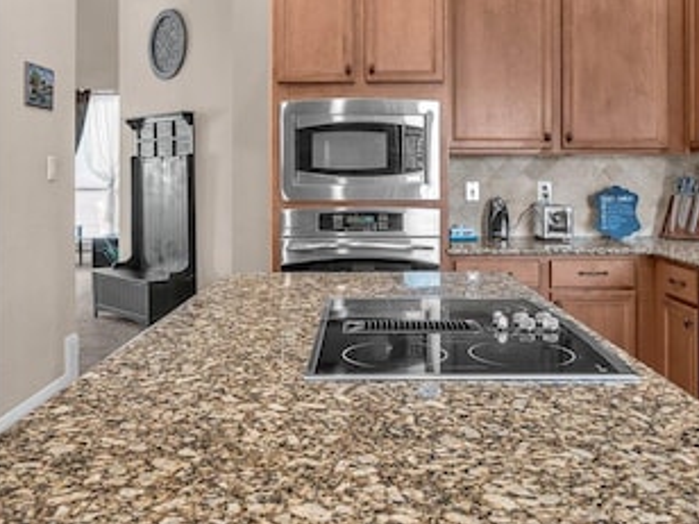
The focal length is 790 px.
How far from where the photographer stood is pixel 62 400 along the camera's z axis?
3.44 ft

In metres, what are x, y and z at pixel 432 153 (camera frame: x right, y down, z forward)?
(0.38, -0.50, 3.61)

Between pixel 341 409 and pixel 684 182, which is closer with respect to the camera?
pixel 341 409

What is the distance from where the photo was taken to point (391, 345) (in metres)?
1.36

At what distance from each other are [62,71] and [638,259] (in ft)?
9.76

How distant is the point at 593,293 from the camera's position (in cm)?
364

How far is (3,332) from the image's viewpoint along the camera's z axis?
3461 mm

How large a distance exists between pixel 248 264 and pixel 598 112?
2.94 meters

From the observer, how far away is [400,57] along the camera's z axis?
3610 mm

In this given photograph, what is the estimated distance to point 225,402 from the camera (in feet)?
3.33

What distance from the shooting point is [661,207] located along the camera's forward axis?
4.21 m

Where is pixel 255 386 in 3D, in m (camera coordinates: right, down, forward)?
(-0.13, 0.17, 1.10)

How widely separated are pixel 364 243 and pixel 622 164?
157cm

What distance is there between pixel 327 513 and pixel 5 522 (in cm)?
26

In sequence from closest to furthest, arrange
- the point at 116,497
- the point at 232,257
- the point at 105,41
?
the point at 116,497 < the point at 232,257 < the point at 105,41

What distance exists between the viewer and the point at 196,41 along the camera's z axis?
6236 mm

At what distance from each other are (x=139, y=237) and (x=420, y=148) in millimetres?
4024

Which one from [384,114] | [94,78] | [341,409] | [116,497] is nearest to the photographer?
[116,497]

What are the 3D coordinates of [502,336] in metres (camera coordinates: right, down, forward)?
(0.27, 0.13, 1.41)

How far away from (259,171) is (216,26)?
3.93 ft

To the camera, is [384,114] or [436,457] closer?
[436,457]

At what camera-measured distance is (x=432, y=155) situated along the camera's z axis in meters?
3.61

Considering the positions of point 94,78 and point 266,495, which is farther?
point 94,78
